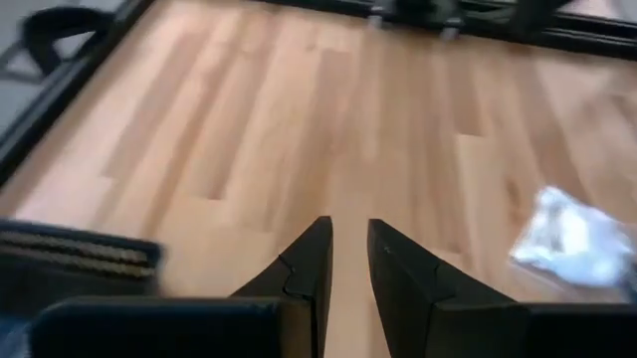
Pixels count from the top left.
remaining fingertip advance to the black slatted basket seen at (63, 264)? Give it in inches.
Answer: 3.8 in
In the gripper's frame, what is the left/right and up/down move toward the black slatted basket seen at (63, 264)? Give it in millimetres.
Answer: 194 mm left, 77 mm down
